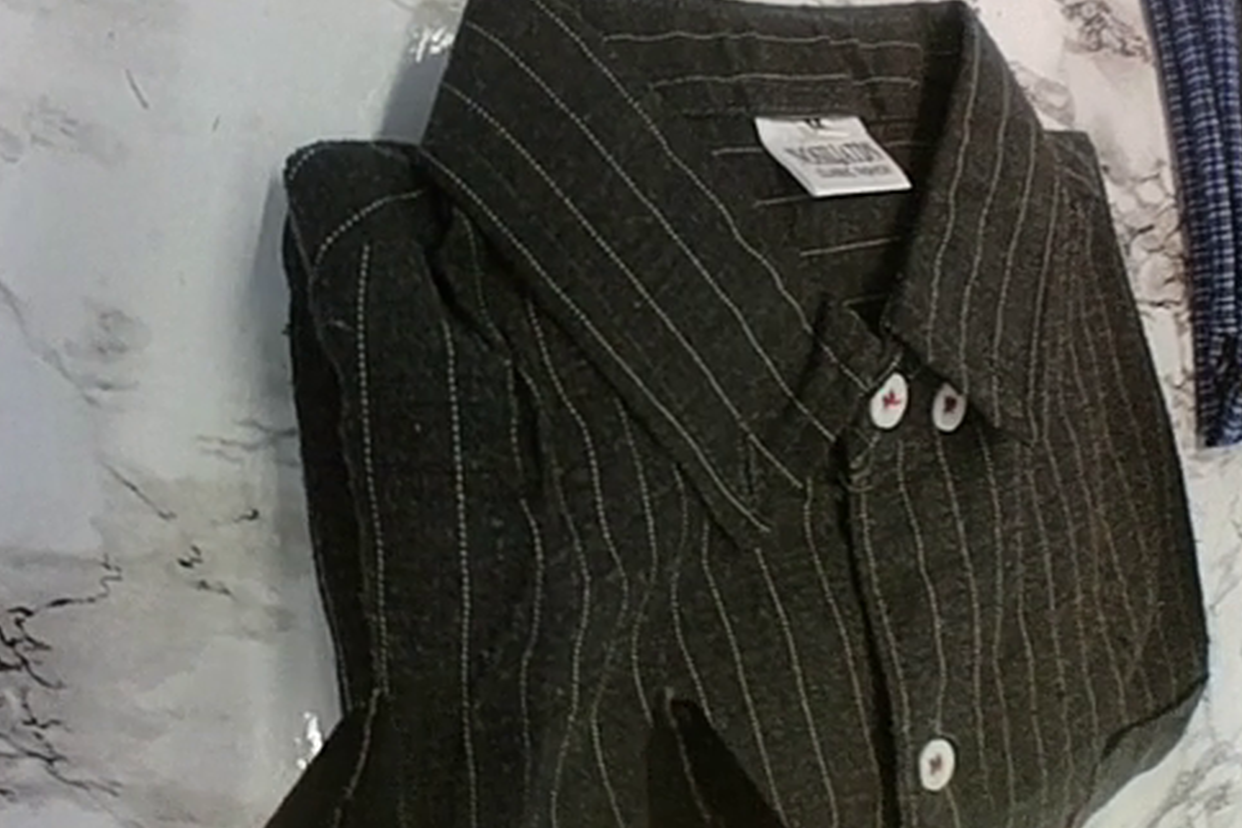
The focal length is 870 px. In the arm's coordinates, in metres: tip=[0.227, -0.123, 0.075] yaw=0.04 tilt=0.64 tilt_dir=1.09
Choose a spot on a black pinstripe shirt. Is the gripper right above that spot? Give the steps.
Black pinstripe shirt: at (597, 358)
Where the gripper would land: (456, 674)
Offset right in the picture ≈ 0.028 m
Offset up in the picture ≈ 0.047 m
Picture right, in the arm's axes = (cos(yaw), sin(yaw)) = (cos(0.04), sin(0.04)) = (0.999, 0.040)
Picture up, in the arm's axes = (-sin(yaw), cos(yaw)) = (-0.040, 0.999)
Move = offset right × picture right + offset up × picture up = 0.028 × (0.999, 0.040) + 0.047 × (-0.040, 0.999) = (0.026, 0.048) m
New position = tip + move = (0.227, -0.123) + (0.026, 0.048) = (0.253, -0.075) m
Length of the move = √(0.026² + 0.048²) = 0.055 m
Lined up (within 0.02 m)? 0.055 ≥ 0.02, so no
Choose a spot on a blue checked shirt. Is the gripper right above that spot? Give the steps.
Blue checked shirt: at (1194, 16)
Where the gripper would land: (456, 674)
Offset right in the picture ≈ 0.306 m
Offset up in the picture ≈ 0.176 m
Picture right, in the arm's axes = (cos(yaw), sin(yaw)) = (cos(0.04), sin(0.04)) = (0.999, 0.040)
Picture up, in the arm's axes = (-sin(yaw), cos(yaw)) = (-0.040, 0.999)
Move = offset right × picture right + offset up × picture up = 0.306 × (0.999, 0.040) + 0.176 × (-0.040, 0.999) = (0.299, 0.188) m
New position = tip + move = (0.227, -0.123) + (0.299, 0.188) = (0.526, 0.065) m
Length of the move = √(0.299² + 0.188²) = 0.353 m
Lined up (within 0.02 m)? 0.353 ≥ 0.02, so no
